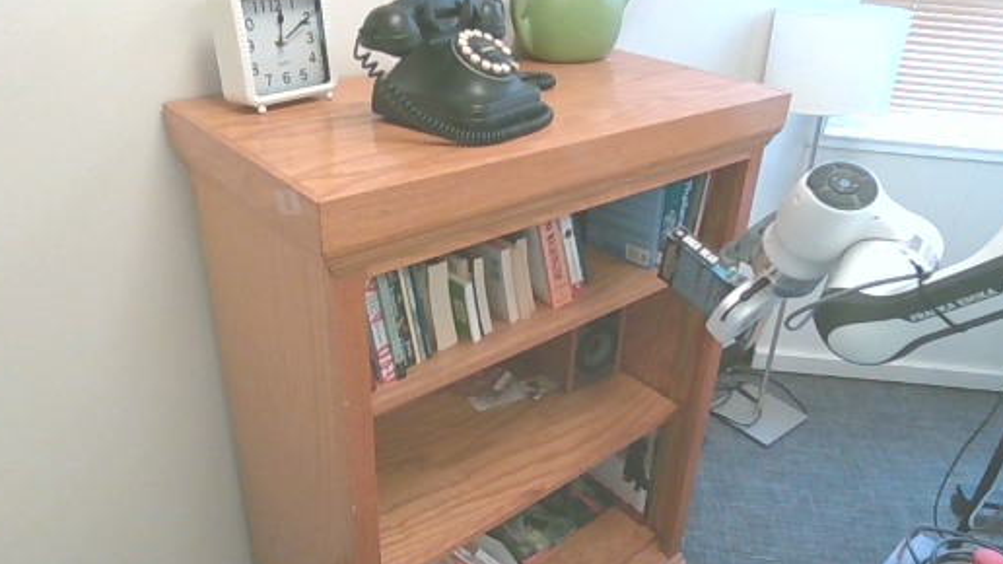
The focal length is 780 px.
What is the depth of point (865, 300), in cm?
77.9
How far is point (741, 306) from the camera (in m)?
0.94
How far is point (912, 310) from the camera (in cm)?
74.0
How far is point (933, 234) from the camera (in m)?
0.82
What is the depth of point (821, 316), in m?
0.82
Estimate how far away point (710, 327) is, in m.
0.98
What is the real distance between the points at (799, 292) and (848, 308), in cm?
13.9
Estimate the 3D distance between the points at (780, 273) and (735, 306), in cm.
6.5
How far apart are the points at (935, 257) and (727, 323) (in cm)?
23.6
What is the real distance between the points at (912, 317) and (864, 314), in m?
0.04
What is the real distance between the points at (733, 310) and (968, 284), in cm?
27.6
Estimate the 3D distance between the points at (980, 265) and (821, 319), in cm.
16.5
